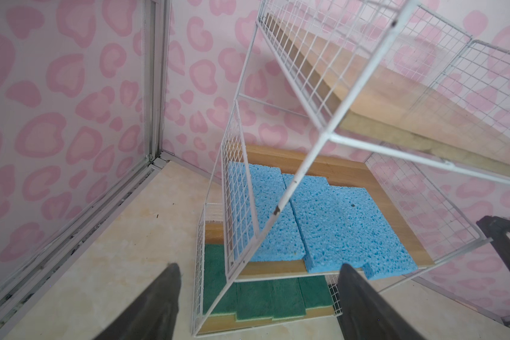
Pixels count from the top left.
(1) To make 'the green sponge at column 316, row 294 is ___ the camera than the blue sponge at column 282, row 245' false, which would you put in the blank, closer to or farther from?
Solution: closer to
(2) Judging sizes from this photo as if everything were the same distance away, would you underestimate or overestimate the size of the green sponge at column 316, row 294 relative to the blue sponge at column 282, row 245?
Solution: underestimate
